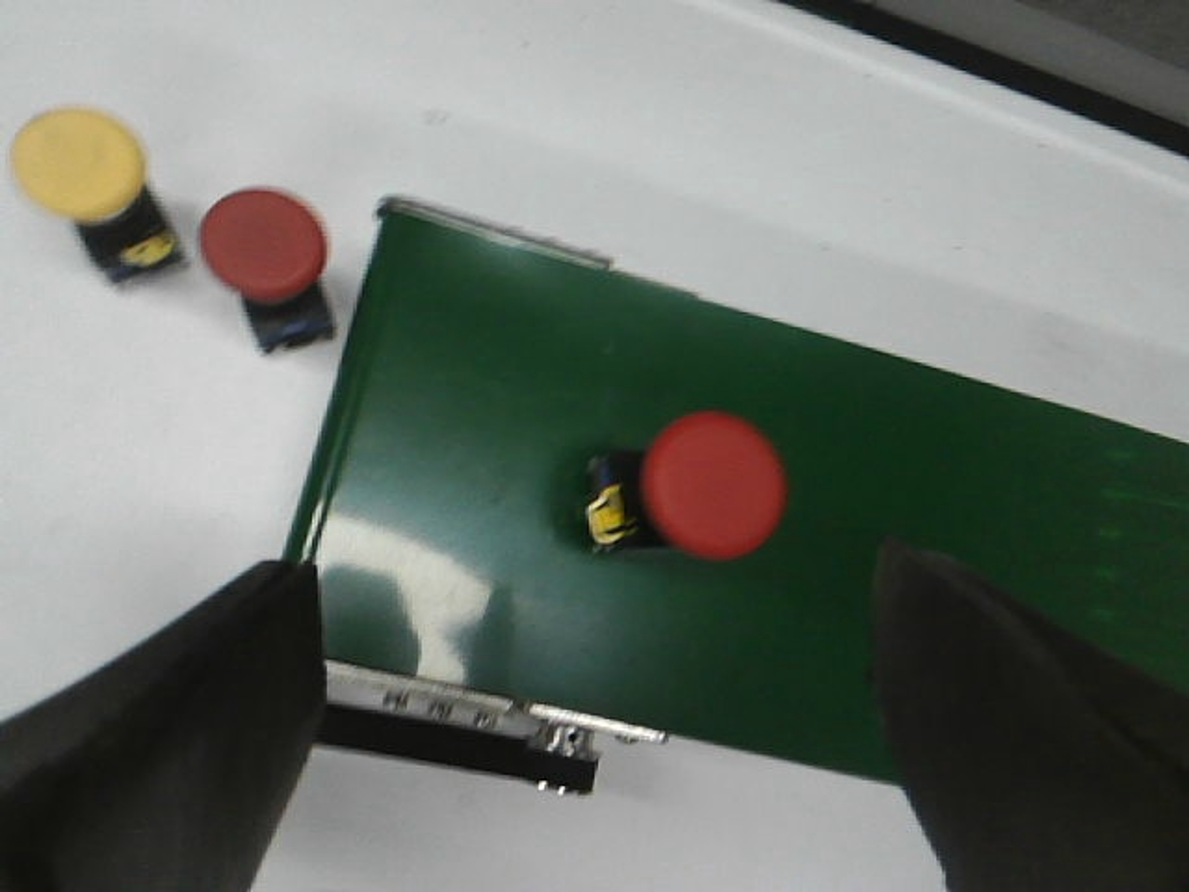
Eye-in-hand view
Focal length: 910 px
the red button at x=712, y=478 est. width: 3.4 centimeters
